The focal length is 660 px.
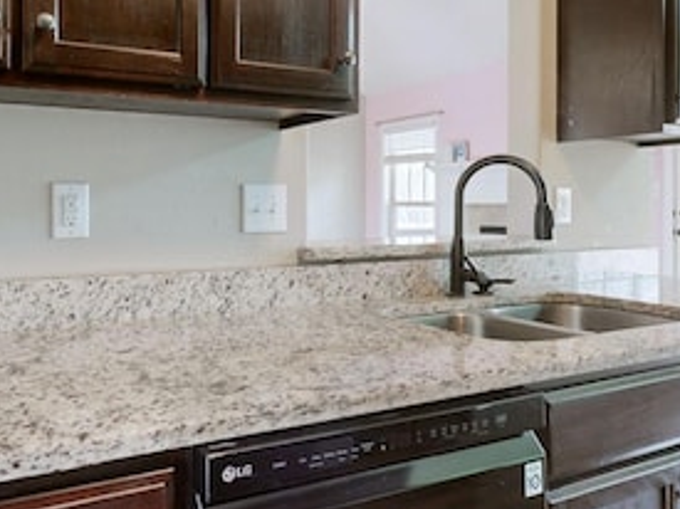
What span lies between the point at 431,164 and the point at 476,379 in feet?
17.7

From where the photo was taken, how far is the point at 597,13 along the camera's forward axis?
222 centimetres

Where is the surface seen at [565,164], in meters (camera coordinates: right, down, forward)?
(0.71, -0.31, 2.40)

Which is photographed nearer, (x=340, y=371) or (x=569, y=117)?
(x=340, y=371)

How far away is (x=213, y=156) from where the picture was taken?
155 cm

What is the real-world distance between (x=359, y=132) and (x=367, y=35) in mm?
1549

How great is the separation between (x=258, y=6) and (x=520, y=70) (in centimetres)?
131

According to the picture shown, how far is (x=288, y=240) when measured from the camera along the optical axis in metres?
1.69

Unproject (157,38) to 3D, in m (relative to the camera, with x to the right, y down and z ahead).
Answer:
(-0.33, -0.39, 1.12)

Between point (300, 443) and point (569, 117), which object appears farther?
point (569, 117)

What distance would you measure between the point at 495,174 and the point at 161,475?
2.75 meters

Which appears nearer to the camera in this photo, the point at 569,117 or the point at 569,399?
the point at 569,399

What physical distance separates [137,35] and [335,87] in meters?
0.45

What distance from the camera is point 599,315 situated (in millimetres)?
2014

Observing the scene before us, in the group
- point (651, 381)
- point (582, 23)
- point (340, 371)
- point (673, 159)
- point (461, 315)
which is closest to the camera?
point (340, 371)

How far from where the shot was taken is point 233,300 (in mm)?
1561

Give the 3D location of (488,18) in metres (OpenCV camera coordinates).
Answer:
(1.01, -1.71, 4.98)

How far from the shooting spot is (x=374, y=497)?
3.36 ft

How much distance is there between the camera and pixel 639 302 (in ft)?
6.37

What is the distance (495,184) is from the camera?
327 centimetres

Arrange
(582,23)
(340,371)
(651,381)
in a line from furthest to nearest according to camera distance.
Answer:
(582,23)
(651,381)
(340,371)

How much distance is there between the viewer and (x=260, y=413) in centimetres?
91

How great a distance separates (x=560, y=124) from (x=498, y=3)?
2707 mm
